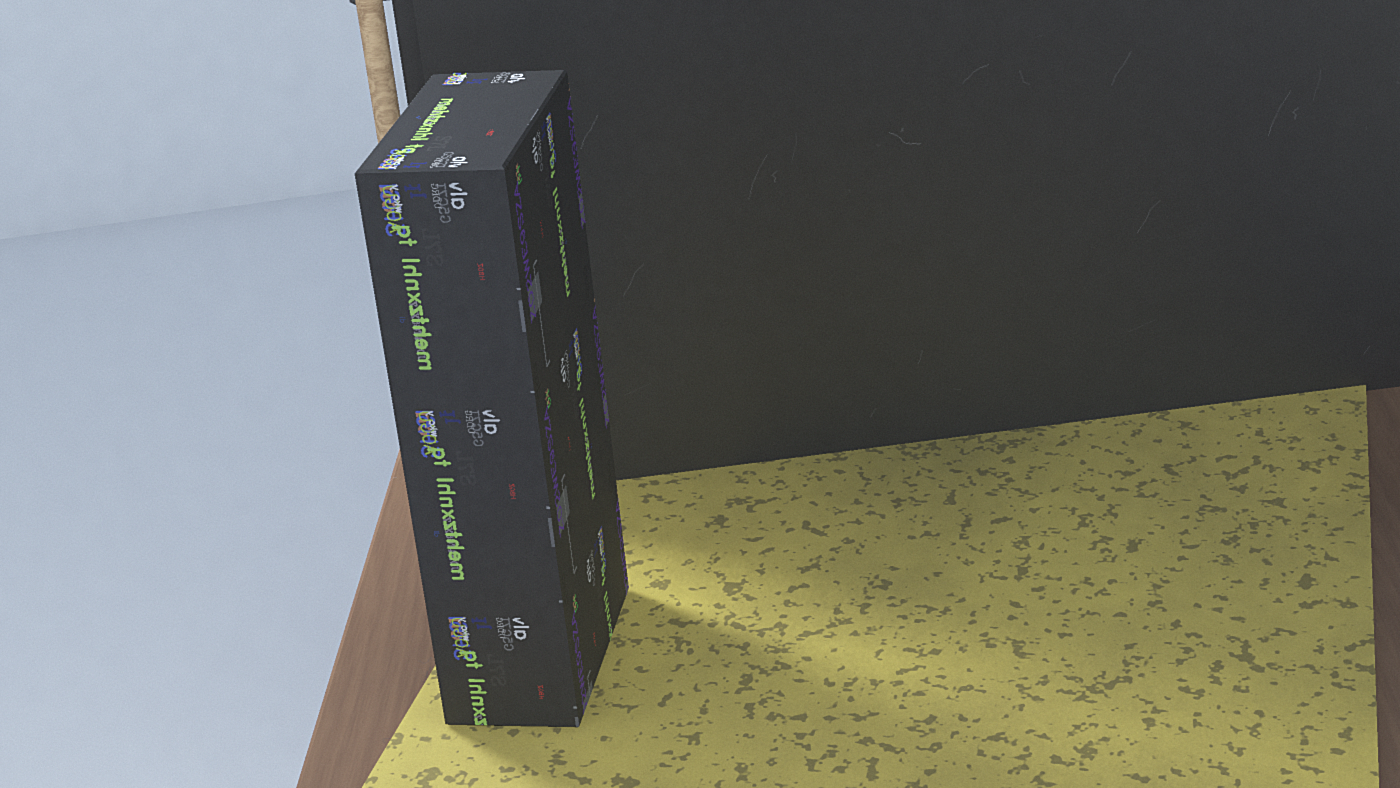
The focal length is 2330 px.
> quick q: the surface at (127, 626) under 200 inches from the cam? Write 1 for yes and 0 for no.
1
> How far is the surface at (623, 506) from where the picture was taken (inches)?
About 32.3 inches.
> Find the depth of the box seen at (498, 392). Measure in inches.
About 25.7 inches.
